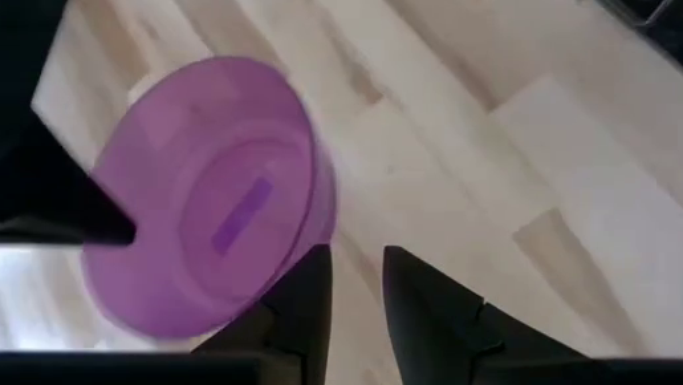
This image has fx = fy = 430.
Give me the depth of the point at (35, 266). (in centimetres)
The camera is 39.4 centimetres from the point at (35, 266).

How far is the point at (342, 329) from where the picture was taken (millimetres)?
Roughly 292 millimetres.

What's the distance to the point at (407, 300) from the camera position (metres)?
Roughly 0.084 metres from the viewpoint.

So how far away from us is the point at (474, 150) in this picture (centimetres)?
Roughly 28.6 centimetres from the viewpoint.

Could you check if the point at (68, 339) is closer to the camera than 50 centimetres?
yes

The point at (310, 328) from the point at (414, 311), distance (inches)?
It comes to 0.9 inches.

